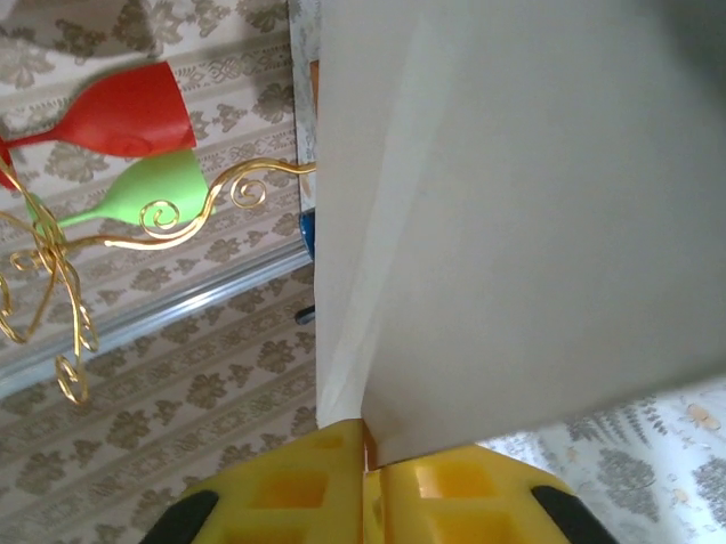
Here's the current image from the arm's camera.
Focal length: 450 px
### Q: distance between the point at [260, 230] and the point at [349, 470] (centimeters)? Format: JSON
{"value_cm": 81.1}

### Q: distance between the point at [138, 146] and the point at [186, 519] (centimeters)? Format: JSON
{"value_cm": 43.0}

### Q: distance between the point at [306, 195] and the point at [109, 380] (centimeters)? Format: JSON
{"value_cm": 47.9}

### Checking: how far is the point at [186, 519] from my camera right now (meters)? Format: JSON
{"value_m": 0.058}

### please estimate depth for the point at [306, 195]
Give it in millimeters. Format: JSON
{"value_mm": 770}

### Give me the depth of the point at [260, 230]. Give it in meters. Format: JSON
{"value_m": 0.849}

